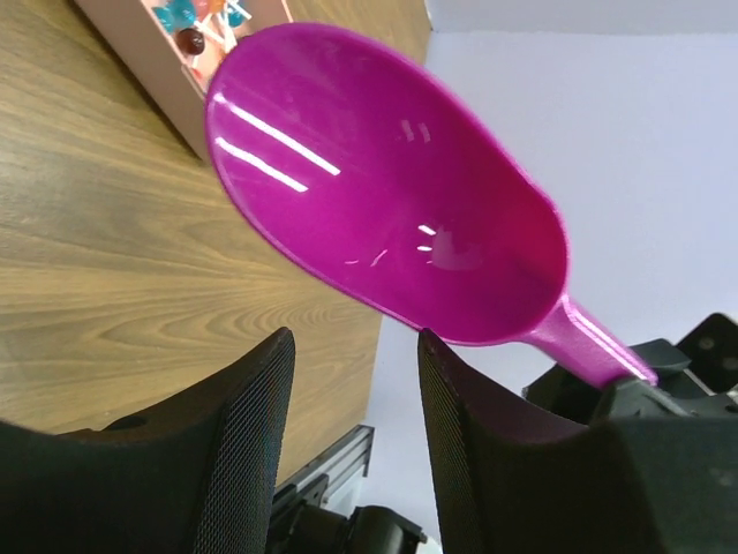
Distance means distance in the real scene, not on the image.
Euclidean distance the point at (510, 395) to the point at (414, 105): 7.0cm
the point at (8, 223) depth (from camera): 19.1cm
closest to lens, the point at (278, 510) or the point at (510, 395): the point at (510, 395)
measured depth of the point at (506, 147): 79.3cm
